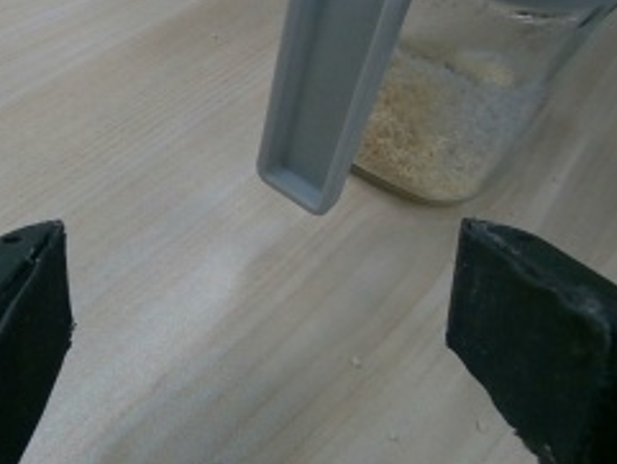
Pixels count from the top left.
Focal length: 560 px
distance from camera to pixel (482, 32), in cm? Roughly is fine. 13 centimeters
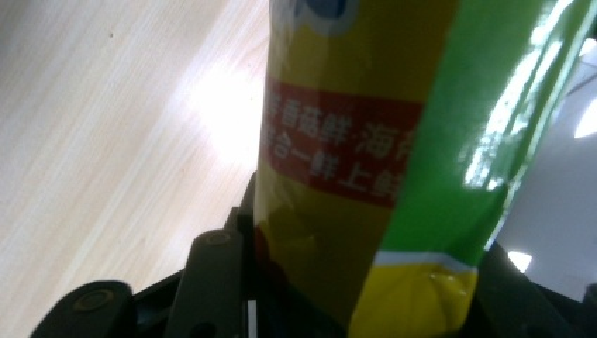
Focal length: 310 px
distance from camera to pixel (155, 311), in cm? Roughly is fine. 7 centimeters
